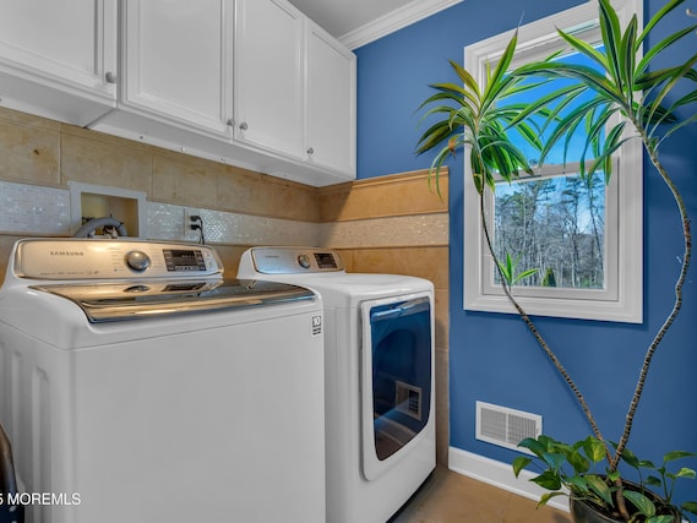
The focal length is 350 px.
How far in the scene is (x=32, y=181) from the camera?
4.41 feet

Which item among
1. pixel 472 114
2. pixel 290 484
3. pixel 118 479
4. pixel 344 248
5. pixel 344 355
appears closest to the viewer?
pixel 118 479

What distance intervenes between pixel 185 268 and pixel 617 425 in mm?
1986

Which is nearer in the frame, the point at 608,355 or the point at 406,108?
the point at 608,355

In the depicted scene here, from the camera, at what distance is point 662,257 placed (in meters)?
1.46

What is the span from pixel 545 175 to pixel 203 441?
1.84m

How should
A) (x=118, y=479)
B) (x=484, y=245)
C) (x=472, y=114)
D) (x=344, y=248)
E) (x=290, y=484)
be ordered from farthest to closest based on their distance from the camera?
(x=344, y=248) > (x=484, y=245) > (x=472, y=114) > (x=290, y=484) > (x=118, y=479)

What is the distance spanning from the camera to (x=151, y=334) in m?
0.82

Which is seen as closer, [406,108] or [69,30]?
[69,30]

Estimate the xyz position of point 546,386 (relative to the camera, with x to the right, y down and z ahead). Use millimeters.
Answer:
(961, 604, 1713)

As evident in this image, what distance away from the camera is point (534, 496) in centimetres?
172

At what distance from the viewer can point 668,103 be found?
56.6 inches

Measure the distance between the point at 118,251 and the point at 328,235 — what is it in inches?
56.5

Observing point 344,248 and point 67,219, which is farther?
point 344,248

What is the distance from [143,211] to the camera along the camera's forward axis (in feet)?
5.42

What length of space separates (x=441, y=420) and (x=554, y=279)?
99cm

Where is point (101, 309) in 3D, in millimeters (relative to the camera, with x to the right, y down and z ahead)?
(-532, 103, 767)

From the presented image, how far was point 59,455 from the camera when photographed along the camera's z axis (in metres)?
0.72

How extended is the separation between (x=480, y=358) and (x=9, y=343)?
192 cm

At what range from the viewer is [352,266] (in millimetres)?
2424

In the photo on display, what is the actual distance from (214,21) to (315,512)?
197cm

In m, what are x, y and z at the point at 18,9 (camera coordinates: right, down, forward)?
(-0.96, -0.74, 1.04)

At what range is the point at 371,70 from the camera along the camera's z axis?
7.63 feet
